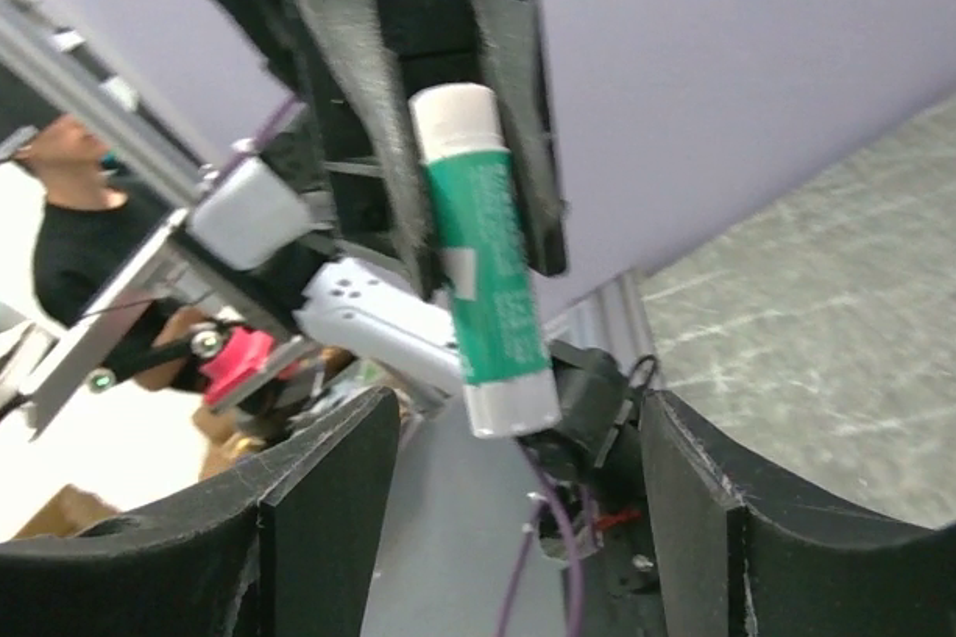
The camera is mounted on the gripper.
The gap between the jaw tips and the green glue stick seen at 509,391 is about 1.0 cm.
